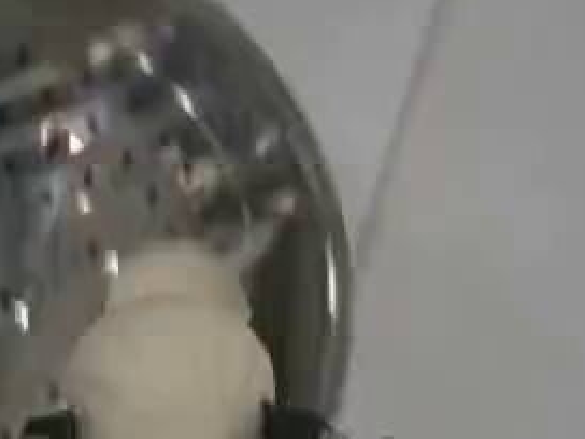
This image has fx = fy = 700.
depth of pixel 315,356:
33.7 cm
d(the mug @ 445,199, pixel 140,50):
Can't see any mug
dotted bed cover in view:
No
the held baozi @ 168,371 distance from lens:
18.9 cm
